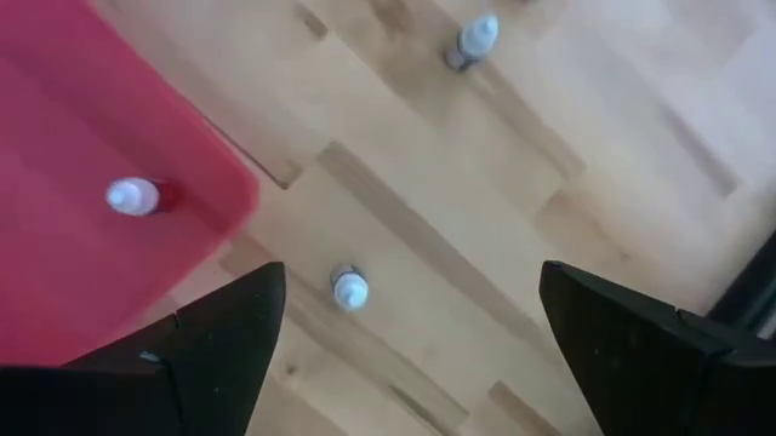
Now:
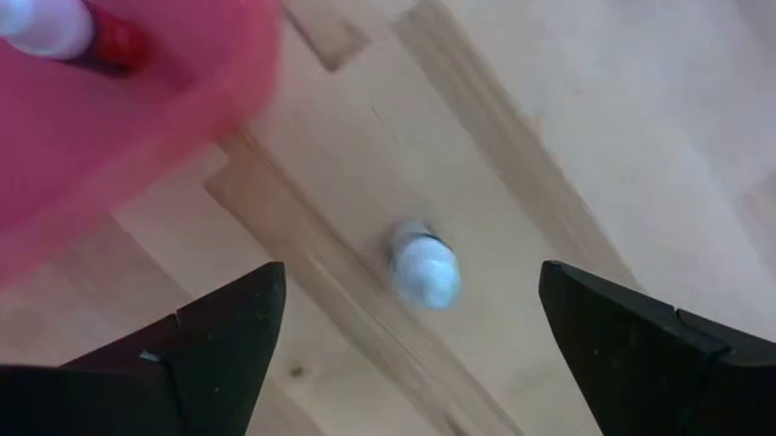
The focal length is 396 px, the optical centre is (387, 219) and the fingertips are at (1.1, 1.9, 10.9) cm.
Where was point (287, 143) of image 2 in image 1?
[266, 232]
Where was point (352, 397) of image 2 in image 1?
[328, 382]
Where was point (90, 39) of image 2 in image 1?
[158, 202]
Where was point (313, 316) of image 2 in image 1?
[296, 334]
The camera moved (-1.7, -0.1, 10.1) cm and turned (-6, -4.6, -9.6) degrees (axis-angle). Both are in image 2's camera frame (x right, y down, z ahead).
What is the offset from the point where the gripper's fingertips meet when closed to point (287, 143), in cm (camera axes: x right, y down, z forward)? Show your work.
Same point in image 1: (266, 232)
Lens distortion: small
Corrected for the turn = (266, 232) rotated by (6, 4.6, 9.6) degrees = (302, 173)
Shift in y = 173 - 143 = 30 px
Pixels from centre = 173 - 219 = -46 px
Depth = (focal length · move down - pixels from centre · move ahead) / shift = (396 · (-0.1) - (-46) · 10.1) / 30 = (-39.6 - (-464.6)) / 30 = 425 / 30 = 14.2 cm
Right of the camera = (x - centre x) · depth / focal length = (287 - 387) · 14.2 / 396 = -3.6 cm
Down from the camera = (y - centre y) · depth / focal length = (143 - 219) · 14.2 / 396 = -2.7 cm
Offset = (right, down, depth) - fingertips = (-3.6, -2.7, 14.2) - (1.1, 1.9, 10.9) = (-4.7, -4.6, 3.3) cm
Between the fingers? no
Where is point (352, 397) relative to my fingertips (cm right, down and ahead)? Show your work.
Same point in image 1: (328, 382)
Lens distortion: small
Corrected for the turn = (328, 382) rotated by (6, 4.6, 9.6) degrees = (340, 325)
Shift in y = 325 - 397 = -72 px
Pixels from centre = 325 - 219 = 106 px
Depth = (focal length · move down - pixels from centre · move ahead) / shift = (396 · (-0.1) - 106 · 10.1) / (-72) = (-39.6 - 1070.6) / (-72) = -1110.2 / (-72) = 15.4 cm
Right of the camera = (x - centre x) · depth / focal length = (352 - 387) · 15.4 / 396 = -1.4 cm
Down from the camera = (y - centre y) · depth / focal length = (397 - 219) · 15.4 / 396 = 6.9 cm
Offset = (right, down, depth) - fingertips = (-1.4, 6.9, 15.4) - (1.1, 1.9, 10.9) = (-2.5, 5.0, 4.5) cm
Between the fingers? no
